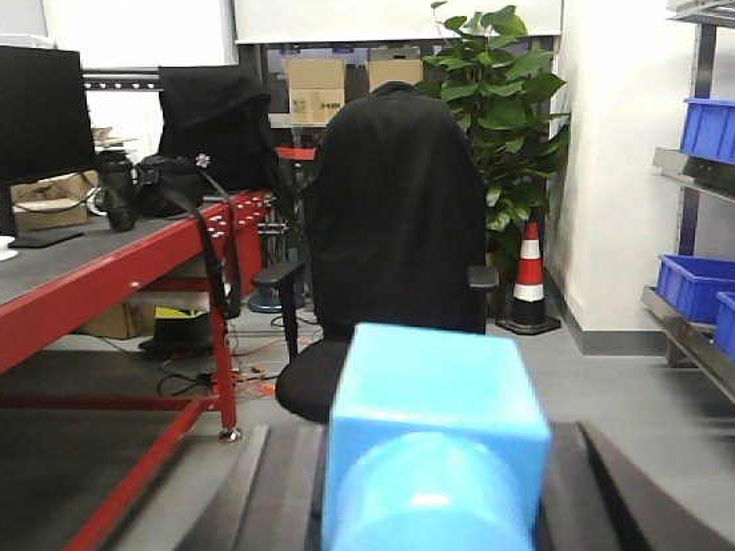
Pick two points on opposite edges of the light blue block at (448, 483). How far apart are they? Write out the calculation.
Physical span ≈ 2.8 cm
Opposite edges: (325, 478), (544, 487)
Span in pixels = √((544 - 325)² + (487 - 478)²) = 219 px
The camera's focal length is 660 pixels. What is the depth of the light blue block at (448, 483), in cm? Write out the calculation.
Depth = focal length · physical span / span in pixels = 660 · 2.8 / 219 = 8.4 cm
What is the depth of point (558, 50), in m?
3.352
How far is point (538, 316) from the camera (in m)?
3.087
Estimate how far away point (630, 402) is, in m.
2.447
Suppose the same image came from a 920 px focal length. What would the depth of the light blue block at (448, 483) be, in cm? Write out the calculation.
Depth = focal length · physical span / span in pixels = 920 · 2.8 / 219 = 11.8 cm
